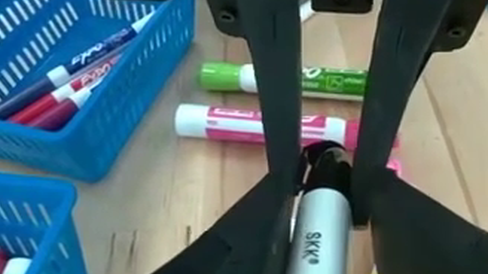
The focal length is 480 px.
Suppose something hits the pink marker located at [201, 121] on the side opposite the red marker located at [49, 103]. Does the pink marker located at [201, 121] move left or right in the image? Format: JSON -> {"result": "left"}
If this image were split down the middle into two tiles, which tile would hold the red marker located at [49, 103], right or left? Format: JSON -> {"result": "left"}
